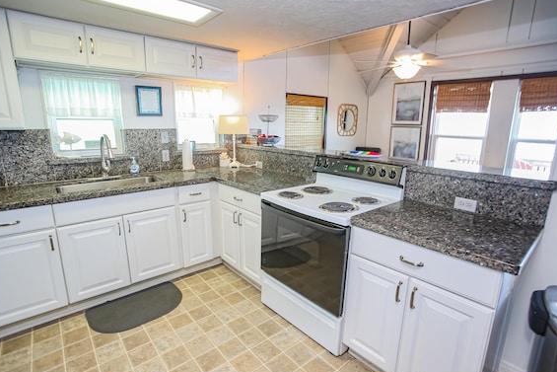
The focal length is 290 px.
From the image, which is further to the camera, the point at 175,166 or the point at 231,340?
the point at 175,166

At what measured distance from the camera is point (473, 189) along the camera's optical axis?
1.66m

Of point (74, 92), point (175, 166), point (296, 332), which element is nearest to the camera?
point (296, 332)

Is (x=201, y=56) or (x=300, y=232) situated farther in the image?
(x=201, y=56)

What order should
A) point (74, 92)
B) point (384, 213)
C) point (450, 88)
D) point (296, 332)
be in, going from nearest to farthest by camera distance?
1. point (384, 213)
2. point (296, 332)
3. point (74, 92)
4. point (450, 88)

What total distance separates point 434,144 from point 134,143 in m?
4.79

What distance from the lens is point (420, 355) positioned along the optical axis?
4.65 feet

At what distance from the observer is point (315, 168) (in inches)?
95.4

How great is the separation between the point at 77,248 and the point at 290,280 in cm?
154

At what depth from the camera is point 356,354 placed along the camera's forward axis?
1.81 m

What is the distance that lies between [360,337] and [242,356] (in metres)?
0.74

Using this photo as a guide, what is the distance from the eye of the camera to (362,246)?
1588 mm

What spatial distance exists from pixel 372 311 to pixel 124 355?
1.54 metres

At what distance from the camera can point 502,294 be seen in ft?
3.84

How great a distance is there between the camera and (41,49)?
6.56 feet

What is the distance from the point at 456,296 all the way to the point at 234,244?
1.80 m

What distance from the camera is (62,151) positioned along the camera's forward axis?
2499 mm

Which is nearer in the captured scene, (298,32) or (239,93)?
(298,32)

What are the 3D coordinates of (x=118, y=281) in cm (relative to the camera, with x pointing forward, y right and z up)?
(233, -127, -76)

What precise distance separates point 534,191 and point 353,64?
4.40m

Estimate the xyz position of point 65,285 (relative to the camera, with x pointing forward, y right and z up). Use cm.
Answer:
(210, -152, -71)

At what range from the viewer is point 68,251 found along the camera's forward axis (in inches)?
81.6

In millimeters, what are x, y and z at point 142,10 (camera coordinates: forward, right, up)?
(1880, -868, 1121)
